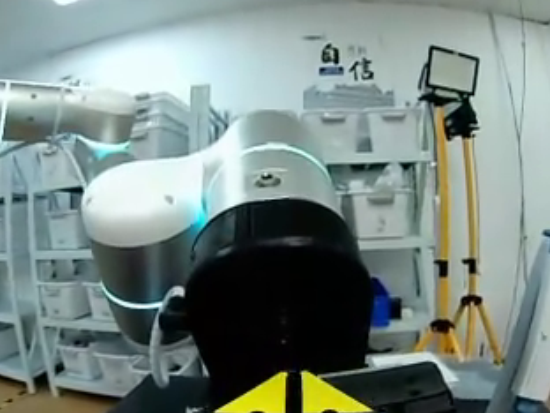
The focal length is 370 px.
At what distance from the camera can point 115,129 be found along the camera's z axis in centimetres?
58.6

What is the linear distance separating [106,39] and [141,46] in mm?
378

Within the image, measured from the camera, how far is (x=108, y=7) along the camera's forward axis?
220.6 centimetres

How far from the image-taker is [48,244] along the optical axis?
225.5 centimetres

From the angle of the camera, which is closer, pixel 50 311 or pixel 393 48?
pixel 50 311

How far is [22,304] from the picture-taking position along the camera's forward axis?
2309 mm

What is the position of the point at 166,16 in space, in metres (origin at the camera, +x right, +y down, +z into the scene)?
(-0.824, -1.438, 2.467)

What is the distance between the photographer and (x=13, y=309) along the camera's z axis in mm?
1969

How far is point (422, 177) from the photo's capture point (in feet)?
6.61

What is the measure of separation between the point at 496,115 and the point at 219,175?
255.8 centimetres

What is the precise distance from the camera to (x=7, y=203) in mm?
1981

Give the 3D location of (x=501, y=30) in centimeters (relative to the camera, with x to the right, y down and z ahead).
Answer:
(168.8, -139.3, 223.0)

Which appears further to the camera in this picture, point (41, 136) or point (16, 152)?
point (16, 152)

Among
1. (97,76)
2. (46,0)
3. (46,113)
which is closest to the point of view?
(46,113)

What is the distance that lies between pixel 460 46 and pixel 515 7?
64.0 centimetres

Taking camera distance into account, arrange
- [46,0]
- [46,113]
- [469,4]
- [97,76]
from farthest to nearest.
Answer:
[97,76] > [469,4] > [46,0] > [46,113]

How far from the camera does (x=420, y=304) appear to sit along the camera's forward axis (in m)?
1.98

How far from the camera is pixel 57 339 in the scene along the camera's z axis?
84.32 inches

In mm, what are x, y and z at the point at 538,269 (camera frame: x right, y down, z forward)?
(213, 46, 244)

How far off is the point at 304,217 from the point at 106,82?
2922 millimetres

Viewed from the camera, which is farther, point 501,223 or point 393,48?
point 393,48

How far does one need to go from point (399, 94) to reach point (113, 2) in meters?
2.07

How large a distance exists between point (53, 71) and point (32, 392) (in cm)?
251.9
